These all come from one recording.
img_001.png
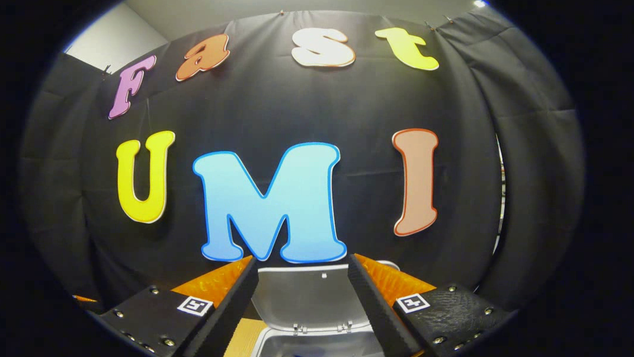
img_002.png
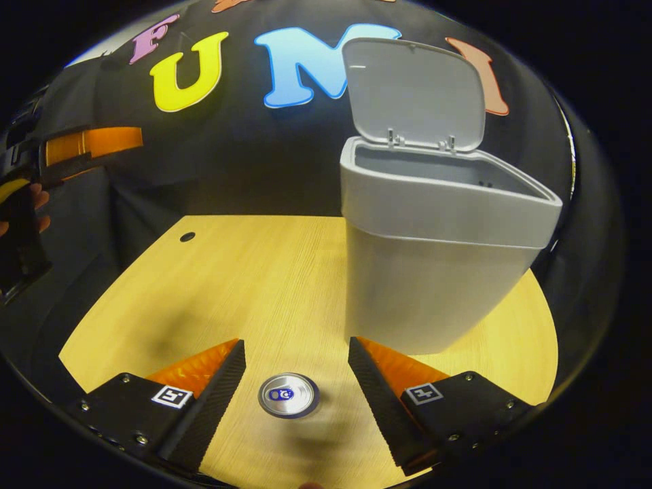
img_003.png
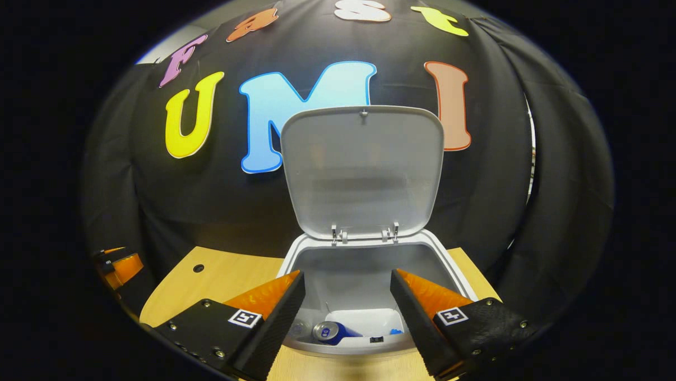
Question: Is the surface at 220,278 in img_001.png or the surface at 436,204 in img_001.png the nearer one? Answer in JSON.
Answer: {"estimate": "surface at 220,278 in img_001.png"}

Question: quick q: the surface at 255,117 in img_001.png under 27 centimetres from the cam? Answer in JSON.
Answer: {"estimate": false}

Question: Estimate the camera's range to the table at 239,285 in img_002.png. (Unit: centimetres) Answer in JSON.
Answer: {"estimate_cm": 41}

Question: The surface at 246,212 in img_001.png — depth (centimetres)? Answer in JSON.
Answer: {"estimate_cm": 38}

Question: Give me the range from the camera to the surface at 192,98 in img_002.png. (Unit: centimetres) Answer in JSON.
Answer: {"estimate_cm": 36}

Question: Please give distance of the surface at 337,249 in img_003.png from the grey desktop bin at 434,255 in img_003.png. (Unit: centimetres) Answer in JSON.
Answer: {"estimate_cm": 14}

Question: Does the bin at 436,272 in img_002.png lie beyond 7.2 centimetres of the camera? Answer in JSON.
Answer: {"estimate": true}

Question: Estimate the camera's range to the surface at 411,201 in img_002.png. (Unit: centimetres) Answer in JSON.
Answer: {"estimate_cm": 14}

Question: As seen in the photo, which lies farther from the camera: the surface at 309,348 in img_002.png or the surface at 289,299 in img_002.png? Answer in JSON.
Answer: {"estimate": "surface at 289,299 in img_002.png"}

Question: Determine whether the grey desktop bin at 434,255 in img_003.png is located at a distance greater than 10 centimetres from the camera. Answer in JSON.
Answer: {"estimate": true}

